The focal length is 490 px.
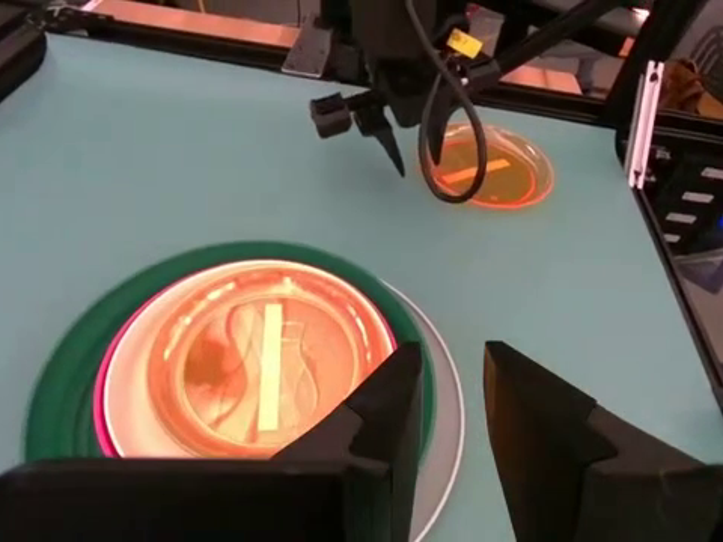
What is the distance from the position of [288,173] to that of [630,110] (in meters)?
0.438

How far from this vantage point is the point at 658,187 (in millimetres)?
667

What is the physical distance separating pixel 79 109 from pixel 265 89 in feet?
0.660

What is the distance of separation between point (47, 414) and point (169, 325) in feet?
0.279

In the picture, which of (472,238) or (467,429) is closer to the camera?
(467,429)

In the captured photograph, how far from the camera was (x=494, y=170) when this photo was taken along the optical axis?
21.54 inches

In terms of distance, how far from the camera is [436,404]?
343 mm

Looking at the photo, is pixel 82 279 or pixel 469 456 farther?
pixel 82 279

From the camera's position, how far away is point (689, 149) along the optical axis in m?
0.629

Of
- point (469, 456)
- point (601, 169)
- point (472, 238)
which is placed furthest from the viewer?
point (601, 169)

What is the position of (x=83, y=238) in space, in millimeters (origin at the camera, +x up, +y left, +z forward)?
(27, 235, 435)

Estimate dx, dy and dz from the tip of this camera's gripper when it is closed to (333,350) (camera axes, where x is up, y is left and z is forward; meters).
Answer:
(-0.038, 0.040, 0.254)

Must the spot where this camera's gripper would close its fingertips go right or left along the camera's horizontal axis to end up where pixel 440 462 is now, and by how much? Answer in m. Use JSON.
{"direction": "right", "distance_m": 0.034}

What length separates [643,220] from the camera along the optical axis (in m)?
0.520

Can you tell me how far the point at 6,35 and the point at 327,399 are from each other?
582 mm

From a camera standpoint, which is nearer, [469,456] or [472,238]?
[469,456]

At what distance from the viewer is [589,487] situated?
5.5cm

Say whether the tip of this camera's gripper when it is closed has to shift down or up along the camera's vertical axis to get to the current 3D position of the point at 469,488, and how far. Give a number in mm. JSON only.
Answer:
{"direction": "down", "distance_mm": 126}

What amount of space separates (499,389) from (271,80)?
2.003ft

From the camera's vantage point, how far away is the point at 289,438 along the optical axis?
1.032 ft

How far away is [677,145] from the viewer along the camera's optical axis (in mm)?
628

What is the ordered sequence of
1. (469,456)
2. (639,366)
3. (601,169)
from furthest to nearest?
1. (601,169)
2. (639,366)
3. (469,456)

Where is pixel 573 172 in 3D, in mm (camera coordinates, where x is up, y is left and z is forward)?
(118, -254, 565)

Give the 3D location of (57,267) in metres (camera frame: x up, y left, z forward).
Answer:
(0.003, 0.243, 0.412)

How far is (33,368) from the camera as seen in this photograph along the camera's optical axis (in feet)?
1.163

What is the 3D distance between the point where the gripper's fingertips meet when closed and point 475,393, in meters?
0.274

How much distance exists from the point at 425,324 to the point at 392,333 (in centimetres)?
4.9
